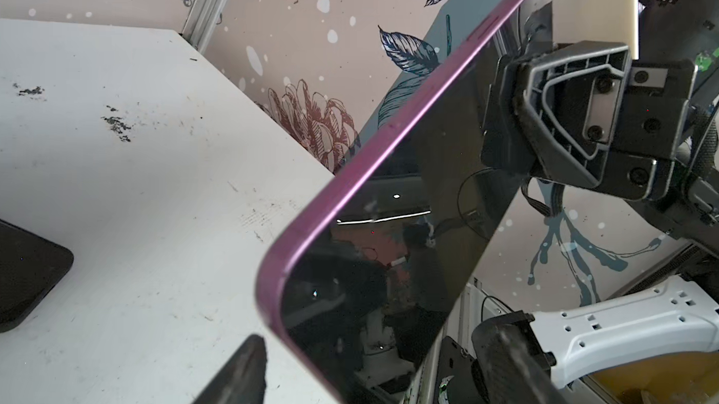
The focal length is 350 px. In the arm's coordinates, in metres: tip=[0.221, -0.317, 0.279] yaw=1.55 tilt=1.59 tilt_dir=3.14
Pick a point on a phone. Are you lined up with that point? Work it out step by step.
Phone: pixel (366, 270)
Going straight down, the gripper lands at: (373, 350)
Gap right in the picture ≈ -0.018 m
Gap up in the picture ≈ -0.004 m
Picture right, in the arm's axes = (cos(yaw), sin(yaw)) = (cos(1.55), sin(1.55)) = (0.021, 1.000)
Picture up, in the arm's axes = (-sin(yaw), cos(yaw)) = (-1.000, 0.021)
Move = gap right · picture right + gap up · picture up = -0.018 · (0.021, 1.000) + (-0.004) · (-1.000, 0.021) = (0.004, -0.018) m
New position = tip + move = (0.221, -0.317) + (0.004, -0.018) = (0.225, -0.335) m
Length of the move = √(0.004² + (-0.018)²) = 0.018 m
Lined up (within 0.02 m)? 0.018 < 0.02, so yes
